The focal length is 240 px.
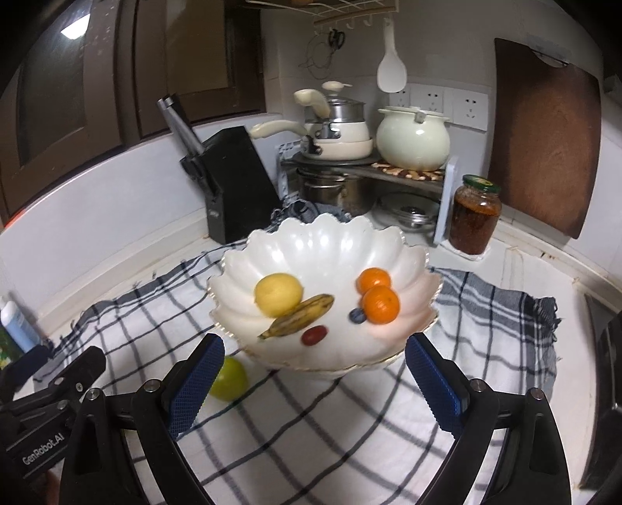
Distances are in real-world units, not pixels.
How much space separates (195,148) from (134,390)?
38.4 centimetres

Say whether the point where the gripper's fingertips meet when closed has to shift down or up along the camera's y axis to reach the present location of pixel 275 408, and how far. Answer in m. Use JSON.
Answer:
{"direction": "down", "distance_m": 0.109}

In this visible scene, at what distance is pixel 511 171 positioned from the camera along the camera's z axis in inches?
13.79

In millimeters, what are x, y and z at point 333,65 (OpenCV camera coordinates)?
(50, -526, 460)

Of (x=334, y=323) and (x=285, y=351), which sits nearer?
(x=285, y=351)

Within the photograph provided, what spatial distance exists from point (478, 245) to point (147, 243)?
0.68 m

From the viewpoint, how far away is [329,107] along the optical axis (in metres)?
0.40

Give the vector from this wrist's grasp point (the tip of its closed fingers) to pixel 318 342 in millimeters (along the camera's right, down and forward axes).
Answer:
(4, 52, 142)

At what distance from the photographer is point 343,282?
0.36m

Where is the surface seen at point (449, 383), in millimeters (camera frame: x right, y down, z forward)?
(47, 41, 67)

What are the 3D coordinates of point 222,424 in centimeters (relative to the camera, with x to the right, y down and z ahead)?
(-9.5, 16.3, 19.6)

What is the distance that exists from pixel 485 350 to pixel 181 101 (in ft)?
2.44

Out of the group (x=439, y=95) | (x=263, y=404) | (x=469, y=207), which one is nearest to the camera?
(x=263, y=404)

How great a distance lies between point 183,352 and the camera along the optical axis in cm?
26.9

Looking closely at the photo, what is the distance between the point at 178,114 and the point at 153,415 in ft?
1.33

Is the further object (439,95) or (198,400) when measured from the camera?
(439,95)

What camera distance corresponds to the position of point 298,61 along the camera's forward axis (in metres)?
0.47

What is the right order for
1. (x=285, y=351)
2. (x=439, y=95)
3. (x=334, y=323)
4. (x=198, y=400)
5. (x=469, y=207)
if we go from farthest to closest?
(x=439, y=95) > (x=469, y=207) > (x=334, y=323) > (x=285, y=351) > (x=198, y=400)

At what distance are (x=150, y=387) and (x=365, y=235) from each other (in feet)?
1.19

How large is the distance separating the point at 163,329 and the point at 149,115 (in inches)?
17.77

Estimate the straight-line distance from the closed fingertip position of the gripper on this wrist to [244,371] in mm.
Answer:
137

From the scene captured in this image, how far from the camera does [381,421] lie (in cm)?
19.5

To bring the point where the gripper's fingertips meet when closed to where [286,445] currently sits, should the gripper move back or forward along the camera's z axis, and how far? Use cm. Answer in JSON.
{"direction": "forward", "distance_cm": 5.1}

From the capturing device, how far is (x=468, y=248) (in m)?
0.40

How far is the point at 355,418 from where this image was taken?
0.20 metres

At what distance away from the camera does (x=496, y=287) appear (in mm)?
317

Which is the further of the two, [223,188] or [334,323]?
[223,188]
